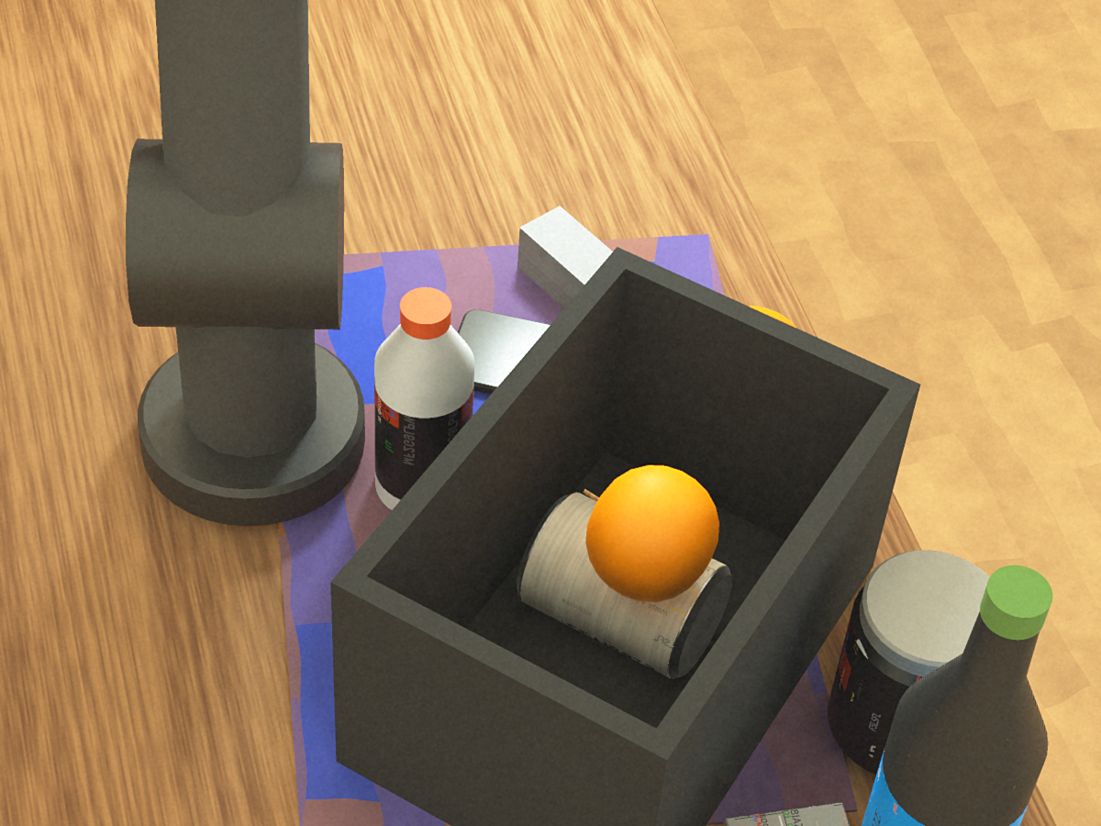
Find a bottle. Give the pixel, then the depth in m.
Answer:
(971, 722), 1.071 m

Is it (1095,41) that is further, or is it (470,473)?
(1095,41)

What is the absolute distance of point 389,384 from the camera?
52.68 inches

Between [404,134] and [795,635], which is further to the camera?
[404,134]

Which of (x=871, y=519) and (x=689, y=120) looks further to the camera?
(x=689, y=120)

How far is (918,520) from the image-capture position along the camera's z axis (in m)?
2.47

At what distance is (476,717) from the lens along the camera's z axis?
1.18 metres

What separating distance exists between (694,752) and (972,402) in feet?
4.92

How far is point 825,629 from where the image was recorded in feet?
4.44

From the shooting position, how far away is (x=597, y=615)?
1.31m

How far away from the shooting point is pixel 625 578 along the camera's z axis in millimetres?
1247

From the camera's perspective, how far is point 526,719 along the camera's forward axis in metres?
1.16

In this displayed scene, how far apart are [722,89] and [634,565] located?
5.835 feet

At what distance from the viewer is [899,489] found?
2498mm

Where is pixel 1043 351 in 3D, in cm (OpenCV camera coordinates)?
(58.0, -7.3, 265.2)

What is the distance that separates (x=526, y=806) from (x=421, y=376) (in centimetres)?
26.8

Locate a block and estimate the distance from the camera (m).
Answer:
(560, 254), 1.528 m

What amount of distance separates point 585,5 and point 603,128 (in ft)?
0.48

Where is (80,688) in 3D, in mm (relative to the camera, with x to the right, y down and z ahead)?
(-276, 162, 1323)
